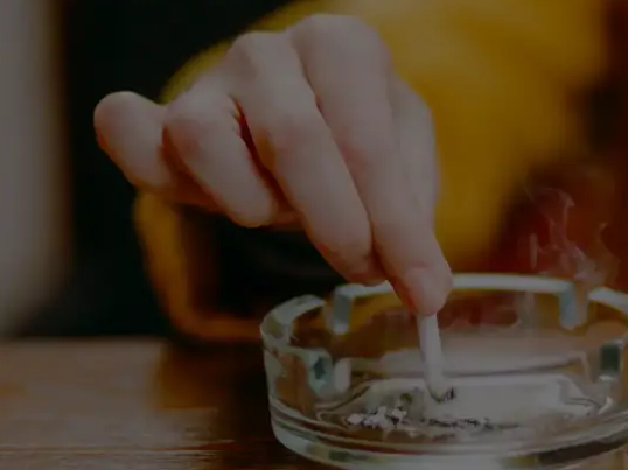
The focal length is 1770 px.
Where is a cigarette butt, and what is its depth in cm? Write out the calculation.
Pixel: (433, 358)
Endpoints: (425, 317), (441, 400)
Size in pixels = sqrt((441 - 425)^2 + (400 - 317)^2) = 85 px
True size ≈ 2.3 cm
Distance from the camera = focal length * true size / size in pixels = 1770 * 2.3 / 85 = 47.9 cm
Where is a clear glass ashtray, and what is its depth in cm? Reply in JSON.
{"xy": [492, 365], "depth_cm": 51.9}
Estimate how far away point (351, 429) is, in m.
0.469
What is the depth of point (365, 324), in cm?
56.0
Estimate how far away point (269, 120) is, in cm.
49.8
